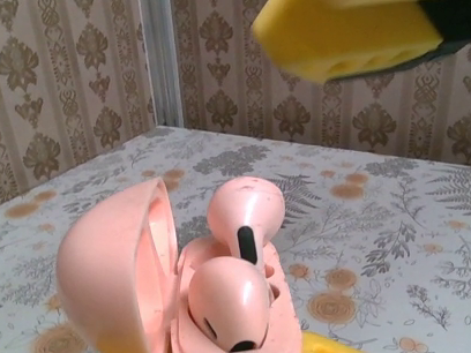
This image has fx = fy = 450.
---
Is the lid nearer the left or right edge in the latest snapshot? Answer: left
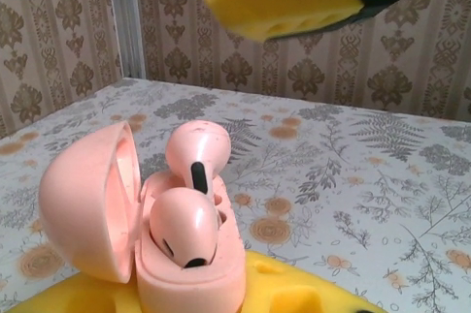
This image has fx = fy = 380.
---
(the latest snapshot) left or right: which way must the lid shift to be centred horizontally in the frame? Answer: right
